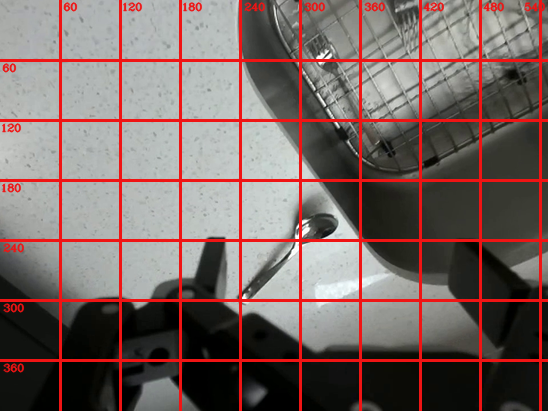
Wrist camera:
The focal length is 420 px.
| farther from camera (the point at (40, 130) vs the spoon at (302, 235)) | spoon at (302, 235) |
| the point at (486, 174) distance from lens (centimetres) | 58.0 |
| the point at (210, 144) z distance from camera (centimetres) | 37.2 |
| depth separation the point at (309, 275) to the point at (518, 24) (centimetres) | 8.8 |
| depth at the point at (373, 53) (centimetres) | 55.7 |
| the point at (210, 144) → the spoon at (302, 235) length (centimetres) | 12.9 |
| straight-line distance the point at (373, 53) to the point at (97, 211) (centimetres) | 39.7 |
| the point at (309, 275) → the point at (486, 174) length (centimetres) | 30.2 |
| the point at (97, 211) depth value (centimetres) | 40.9 |
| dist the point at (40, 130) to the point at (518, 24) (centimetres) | 57.2 |
